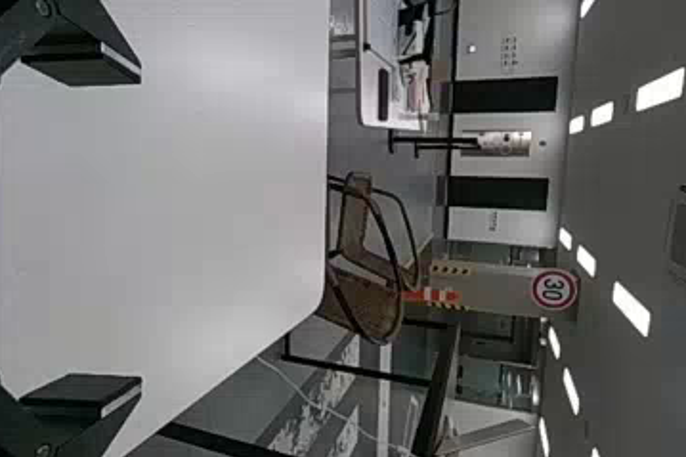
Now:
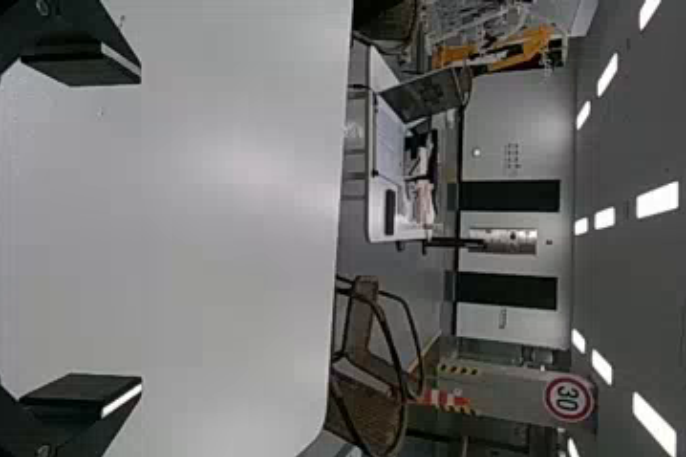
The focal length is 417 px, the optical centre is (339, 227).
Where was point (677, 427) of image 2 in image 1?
[653, 310]
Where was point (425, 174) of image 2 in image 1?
[420, 54]
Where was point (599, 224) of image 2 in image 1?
[595, 121]
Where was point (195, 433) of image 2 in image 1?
[179, 287]
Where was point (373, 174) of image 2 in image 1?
[365, 49]
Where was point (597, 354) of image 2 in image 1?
[582, 250]
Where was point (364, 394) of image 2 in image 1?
[361, 286]
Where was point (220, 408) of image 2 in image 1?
[206, 264]
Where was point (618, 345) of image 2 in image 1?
[604, 239]
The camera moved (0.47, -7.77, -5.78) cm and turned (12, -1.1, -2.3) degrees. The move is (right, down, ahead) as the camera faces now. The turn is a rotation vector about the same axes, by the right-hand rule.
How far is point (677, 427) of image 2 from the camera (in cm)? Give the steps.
Same point in image 1: (653, 310)
Lens distortion: small
Corrected for the turn = (653, 310) rotated by (-12, 1.1, 2.3) degrees = (683, 423)
Shift in x = 683 - 677 = 6 px, too small to triangulate
Estimated depth ≈ 381.8 cm
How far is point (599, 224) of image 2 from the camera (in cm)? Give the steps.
Same point in image 1: (595, 121)
Lens distortion: small
Corrected for the turn = (595, 121) rotated by (-12, 1.1, 2.3) degrees = (601, 220)
Shift in y = 220 - 224 = -4 px, too small to triangulate
Estimated depth ≈ 667.5 cm
